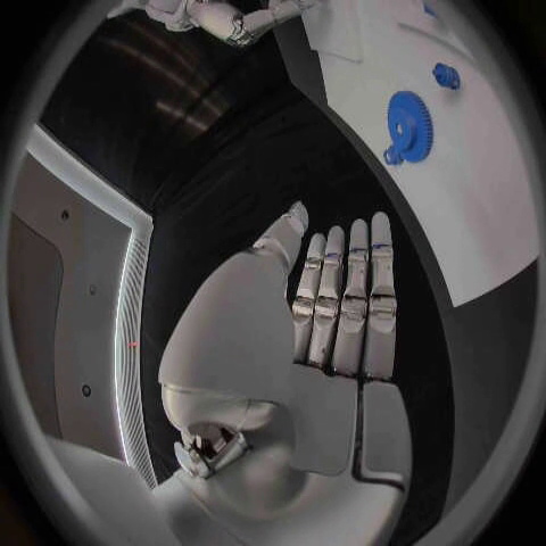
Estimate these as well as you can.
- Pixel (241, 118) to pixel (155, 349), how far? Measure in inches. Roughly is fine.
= 72
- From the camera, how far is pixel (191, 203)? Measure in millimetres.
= 1224
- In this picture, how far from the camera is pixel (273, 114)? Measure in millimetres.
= 1075
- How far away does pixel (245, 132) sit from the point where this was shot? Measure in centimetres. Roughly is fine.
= 115
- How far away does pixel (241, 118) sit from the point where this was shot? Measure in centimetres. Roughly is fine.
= 111
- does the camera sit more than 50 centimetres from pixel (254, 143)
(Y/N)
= Y.
